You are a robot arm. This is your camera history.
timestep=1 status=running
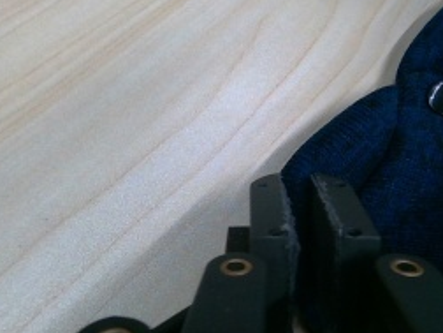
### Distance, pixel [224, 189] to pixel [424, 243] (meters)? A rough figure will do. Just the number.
0.06

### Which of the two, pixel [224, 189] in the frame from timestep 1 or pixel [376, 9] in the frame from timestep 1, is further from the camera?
pixel [376, 9] in the frame from timestep 1

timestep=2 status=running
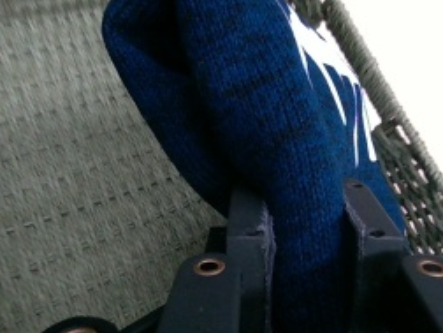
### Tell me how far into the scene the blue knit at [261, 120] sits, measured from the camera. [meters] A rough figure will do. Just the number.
0.08

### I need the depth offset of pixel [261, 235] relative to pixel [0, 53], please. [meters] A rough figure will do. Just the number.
-0.22

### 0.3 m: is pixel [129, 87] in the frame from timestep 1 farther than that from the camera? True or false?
false

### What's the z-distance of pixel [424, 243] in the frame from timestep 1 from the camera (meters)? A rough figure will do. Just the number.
0.09

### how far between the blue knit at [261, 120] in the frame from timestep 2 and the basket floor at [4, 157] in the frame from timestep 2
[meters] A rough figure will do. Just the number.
0.24

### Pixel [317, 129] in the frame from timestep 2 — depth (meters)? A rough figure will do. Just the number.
0.08

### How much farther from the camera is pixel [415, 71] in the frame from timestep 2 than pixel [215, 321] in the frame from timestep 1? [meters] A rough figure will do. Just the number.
0.34

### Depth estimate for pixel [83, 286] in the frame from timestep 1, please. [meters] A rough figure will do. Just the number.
0.11

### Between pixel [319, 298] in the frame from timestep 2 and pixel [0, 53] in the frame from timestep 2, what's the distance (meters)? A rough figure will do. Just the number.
0.30

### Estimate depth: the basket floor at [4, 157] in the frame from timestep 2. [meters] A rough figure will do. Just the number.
0.27

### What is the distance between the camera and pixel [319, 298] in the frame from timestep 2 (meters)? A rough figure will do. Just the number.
0.08

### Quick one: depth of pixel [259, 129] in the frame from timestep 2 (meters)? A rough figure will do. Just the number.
0.09

